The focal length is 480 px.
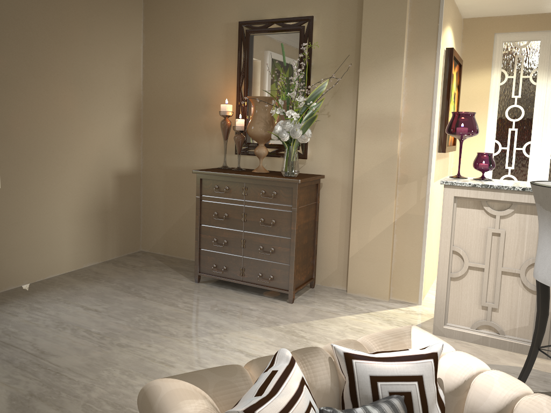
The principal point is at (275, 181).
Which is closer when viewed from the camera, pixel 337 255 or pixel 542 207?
pixel 542 207

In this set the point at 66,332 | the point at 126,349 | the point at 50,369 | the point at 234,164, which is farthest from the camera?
the point at 234,164

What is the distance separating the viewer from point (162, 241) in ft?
13.5

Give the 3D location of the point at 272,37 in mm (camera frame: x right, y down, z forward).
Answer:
(-26, -1044, 3475)

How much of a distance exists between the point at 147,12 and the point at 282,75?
4.99 ft

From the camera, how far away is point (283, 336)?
101 inches

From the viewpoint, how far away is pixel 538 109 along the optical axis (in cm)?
369

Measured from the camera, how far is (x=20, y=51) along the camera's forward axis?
3.06 meters

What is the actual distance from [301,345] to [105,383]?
966 millimetres

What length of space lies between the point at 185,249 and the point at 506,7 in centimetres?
311

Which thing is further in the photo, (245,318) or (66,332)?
(245,318)

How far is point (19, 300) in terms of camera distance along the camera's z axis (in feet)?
9.69

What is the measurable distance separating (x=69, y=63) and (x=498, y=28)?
327 centimetres

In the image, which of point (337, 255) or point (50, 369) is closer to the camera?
point (50, 369)

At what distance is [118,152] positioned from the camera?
12.7 ft

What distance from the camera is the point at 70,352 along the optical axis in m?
2.31

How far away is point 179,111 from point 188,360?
7.20 feet

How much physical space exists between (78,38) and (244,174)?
1.60m

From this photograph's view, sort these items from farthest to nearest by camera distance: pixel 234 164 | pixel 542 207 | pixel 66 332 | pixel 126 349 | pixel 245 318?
pixel 234 164, pixel 245 318, pixel 66 332, pixel 126 349, pixel 542 207

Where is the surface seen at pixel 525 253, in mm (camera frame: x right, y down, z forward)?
(1293, 373, 2466)

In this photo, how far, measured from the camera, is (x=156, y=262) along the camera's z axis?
3886 millimetres

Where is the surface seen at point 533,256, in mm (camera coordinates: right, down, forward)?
(1326, 390, 2449)

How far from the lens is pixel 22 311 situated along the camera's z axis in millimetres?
2790
